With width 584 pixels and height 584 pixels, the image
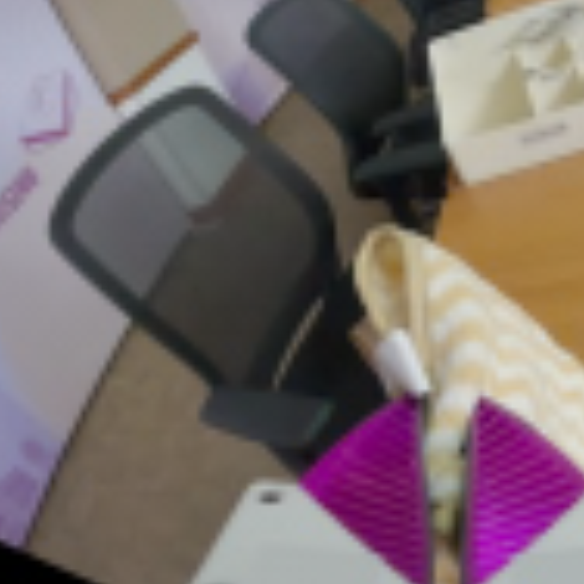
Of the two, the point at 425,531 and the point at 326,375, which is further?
the point at 326,375

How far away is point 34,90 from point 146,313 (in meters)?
1.856

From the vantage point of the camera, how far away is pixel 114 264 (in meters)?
0.835

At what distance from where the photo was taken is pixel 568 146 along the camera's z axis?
486mm

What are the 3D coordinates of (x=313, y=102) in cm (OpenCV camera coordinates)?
(4.0, -44.3, 123.5)

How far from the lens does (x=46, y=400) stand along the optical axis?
82.69 inches

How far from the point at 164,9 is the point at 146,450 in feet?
7.628

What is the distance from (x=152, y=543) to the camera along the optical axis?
1.524 metres

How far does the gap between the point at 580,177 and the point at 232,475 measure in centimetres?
135.3

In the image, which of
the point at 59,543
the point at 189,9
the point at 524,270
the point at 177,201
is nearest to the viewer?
the point at 524,270

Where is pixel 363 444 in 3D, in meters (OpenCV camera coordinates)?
(0.014, 0.035, 0.120)

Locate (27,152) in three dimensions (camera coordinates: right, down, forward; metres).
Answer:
(-1.204, -0.526, 2.131)

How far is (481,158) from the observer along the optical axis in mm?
530

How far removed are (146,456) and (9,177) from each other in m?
1.234

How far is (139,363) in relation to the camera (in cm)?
228.8

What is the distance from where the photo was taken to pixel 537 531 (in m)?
0.083

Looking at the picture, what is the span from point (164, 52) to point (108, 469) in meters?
2.135

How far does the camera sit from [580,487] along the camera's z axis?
9.2 cm

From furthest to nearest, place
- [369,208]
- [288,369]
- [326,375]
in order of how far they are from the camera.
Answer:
1. [369,208]
2. [288,369]
3. [326,375]

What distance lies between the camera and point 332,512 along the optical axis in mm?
97

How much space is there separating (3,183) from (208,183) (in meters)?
1.540

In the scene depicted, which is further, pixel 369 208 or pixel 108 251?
pixel 369 208

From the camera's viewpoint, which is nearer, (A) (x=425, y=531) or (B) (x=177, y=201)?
(A) (x=425, y=531)
